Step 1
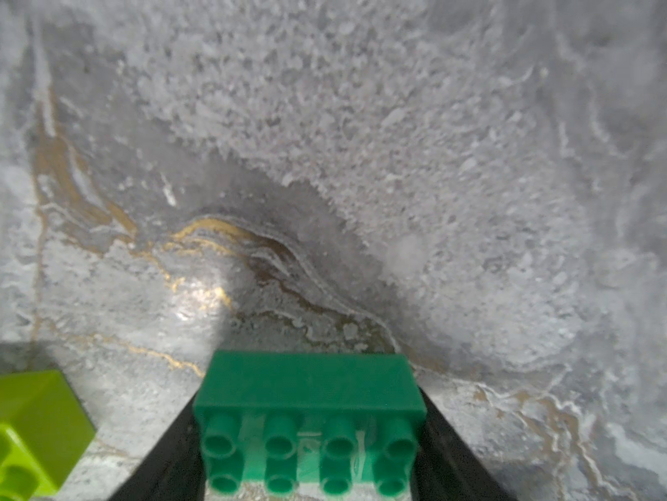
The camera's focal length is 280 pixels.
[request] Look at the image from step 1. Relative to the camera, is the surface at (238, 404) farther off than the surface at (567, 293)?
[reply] No
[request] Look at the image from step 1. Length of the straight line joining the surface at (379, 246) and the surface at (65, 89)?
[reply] Straight line: 0.085 metres.
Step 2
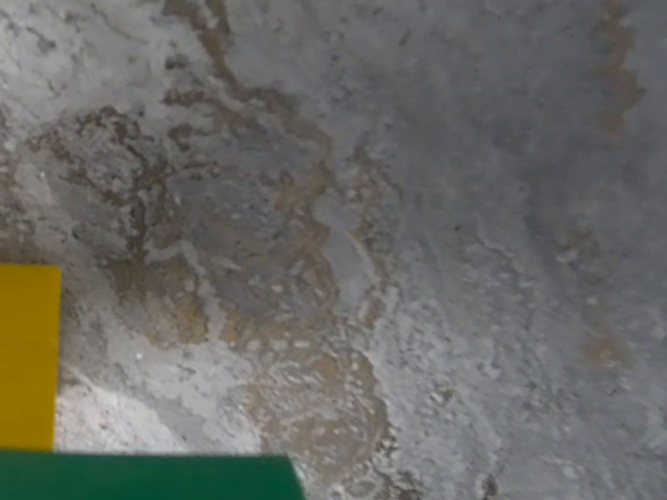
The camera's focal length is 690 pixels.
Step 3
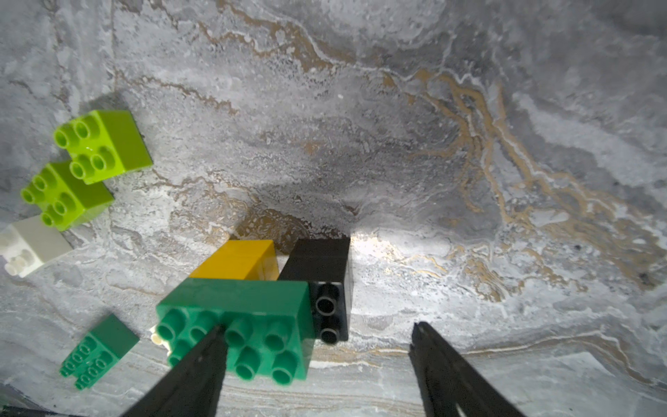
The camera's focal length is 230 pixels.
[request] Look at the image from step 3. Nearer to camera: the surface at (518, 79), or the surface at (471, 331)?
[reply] Should be the surface at (518, 79).
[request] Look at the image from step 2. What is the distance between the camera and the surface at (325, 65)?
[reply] 0.111 metres or so.
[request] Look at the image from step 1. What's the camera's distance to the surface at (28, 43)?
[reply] 0.056 metres.
